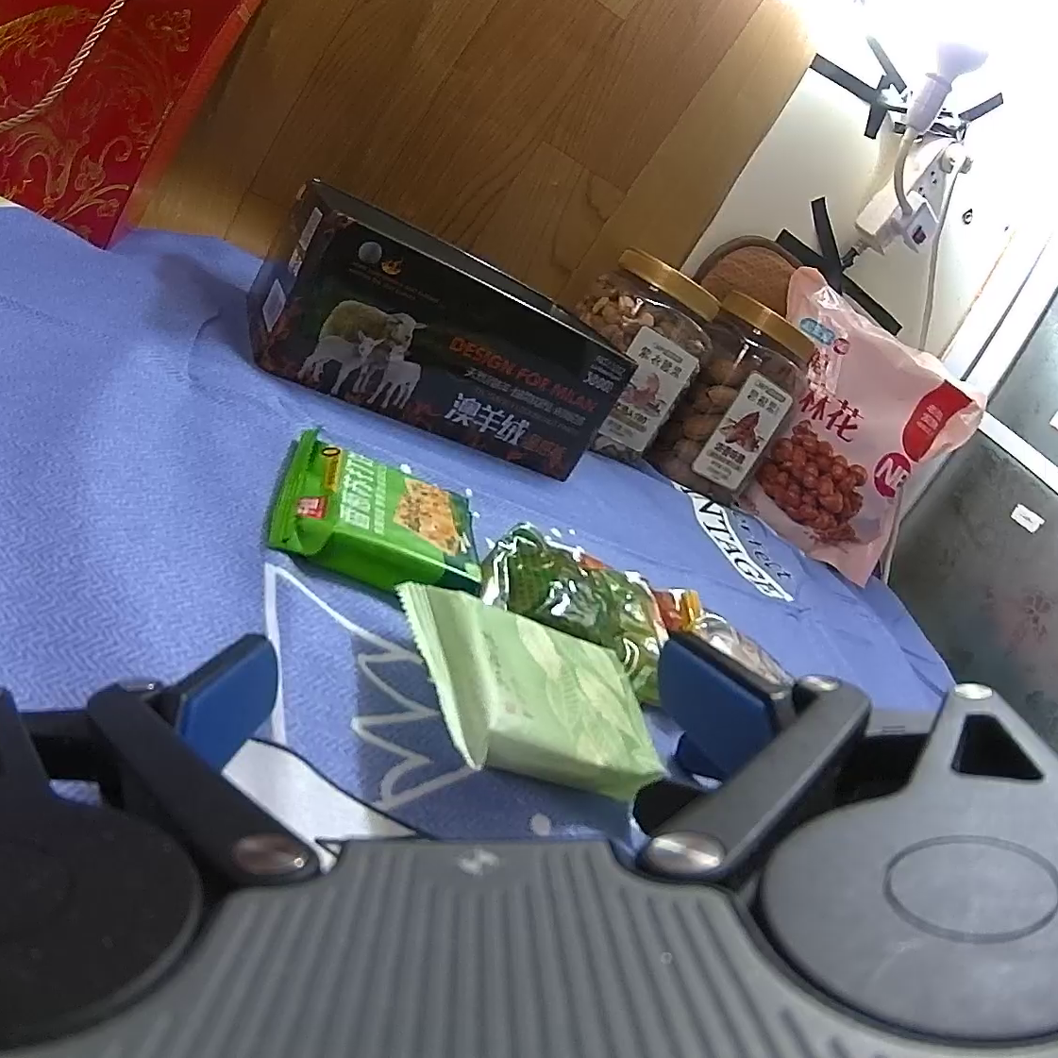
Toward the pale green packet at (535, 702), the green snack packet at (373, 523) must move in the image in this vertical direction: down.
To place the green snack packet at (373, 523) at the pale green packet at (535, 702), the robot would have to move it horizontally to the right in the image.
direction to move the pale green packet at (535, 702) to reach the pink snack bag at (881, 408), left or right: right
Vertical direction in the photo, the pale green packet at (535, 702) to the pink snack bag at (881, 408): up.
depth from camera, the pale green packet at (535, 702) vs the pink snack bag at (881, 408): closer
